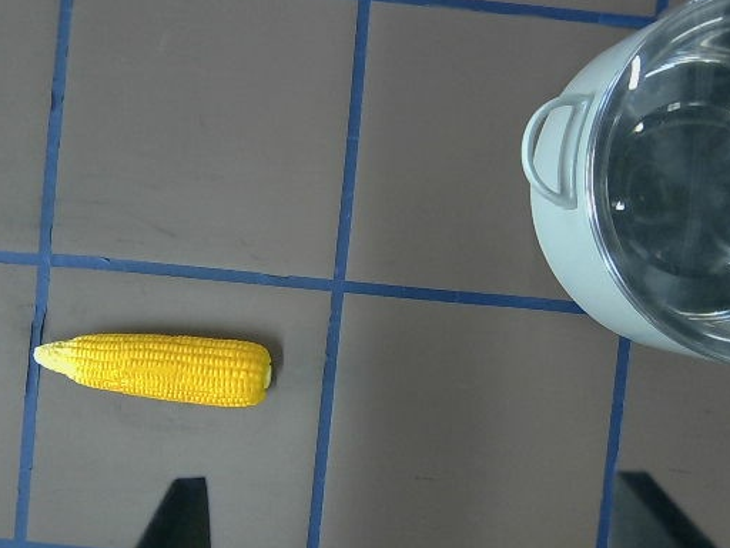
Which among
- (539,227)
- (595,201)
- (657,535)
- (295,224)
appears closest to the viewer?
(657,535)

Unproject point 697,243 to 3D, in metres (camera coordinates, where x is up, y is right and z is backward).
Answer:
(0.023, 0.251, -0.500)

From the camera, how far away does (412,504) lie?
21.73 inches

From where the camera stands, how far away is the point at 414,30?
20.87 inches

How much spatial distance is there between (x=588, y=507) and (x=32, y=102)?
0.56 meters

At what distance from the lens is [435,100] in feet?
1.75

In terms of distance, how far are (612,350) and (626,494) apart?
1.433ft

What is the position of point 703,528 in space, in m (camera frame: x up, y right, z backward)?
(-0.212, 0.283, -0.561)

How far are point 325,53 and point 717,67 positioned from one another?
0.29m

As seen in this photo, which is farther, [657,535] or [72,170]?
[72,170]

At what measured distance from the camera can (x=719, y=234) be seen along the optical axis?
500 mm

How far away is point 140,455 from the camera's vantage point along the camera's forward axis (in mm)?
544

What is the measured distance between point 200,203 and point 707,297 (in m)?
0.40

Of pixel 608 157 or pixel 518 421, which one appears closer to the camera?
pixel 608 157

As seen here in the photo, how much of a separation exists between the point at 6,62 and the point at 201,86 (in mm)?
159

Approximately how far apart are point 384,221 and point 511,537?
0.28 meters

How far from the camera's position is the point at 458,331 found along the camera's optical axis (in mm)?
545

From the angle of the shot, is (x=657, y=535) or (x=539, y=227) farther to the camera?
(x=539, y=227)

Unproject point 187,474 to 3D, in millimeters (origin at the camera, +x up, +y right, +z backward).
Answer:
(-165, -146, -546)

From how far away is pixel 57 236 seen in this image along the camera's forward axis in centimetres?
53.2

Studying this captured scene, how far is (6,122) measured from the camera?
0.53 metres

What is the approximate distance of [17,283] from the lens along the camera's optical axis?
1.748 feet

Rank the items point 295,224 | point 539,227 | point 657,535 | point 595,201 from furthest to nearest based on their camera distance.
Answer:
1. point 295,224
2. point 539,227
3. point 595,201
4. point 657,535
